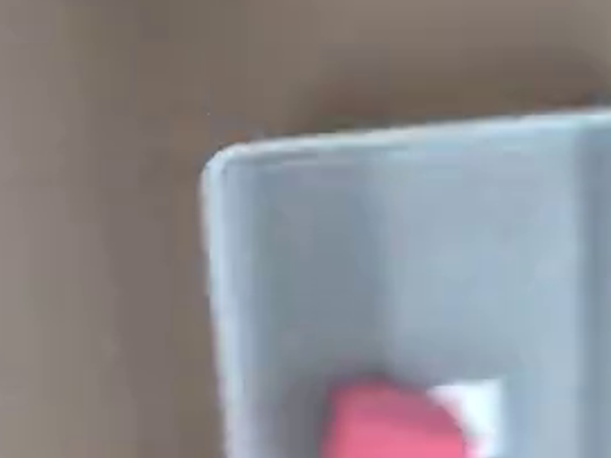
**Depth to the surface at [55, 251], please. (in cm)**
46.3 cm.

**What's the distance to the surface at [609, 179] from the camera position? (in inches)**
Its depth is about 18.6 in.

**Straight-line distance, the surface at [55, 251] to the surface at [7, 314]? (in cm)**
Looks like 4.5 cm.

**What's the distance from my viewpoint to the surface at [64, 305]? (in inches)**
I'd estimate 18.4 in.

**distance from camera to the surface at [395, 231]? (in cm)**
It's 47.1 cm away.

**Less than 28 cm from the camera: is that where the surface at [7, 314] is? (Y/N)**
N

